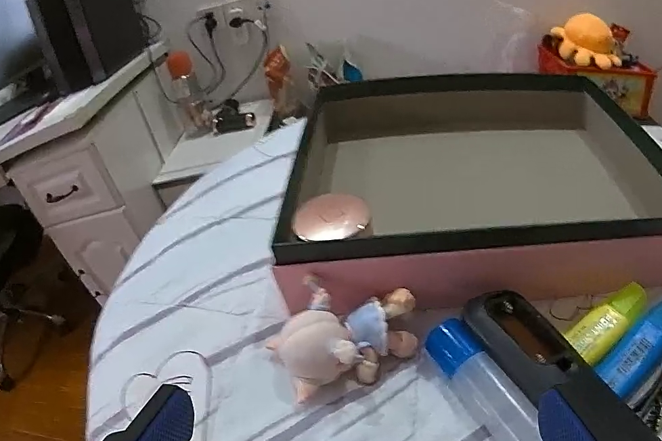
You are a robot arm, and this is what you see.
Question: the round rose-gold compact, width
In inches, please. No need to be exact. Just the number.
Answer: 2

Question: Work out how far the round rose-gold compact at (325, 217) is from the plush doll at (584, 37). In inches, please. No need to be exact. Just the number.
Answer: 42

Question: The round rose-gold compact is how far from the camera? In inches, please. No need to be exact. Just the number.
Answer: 9

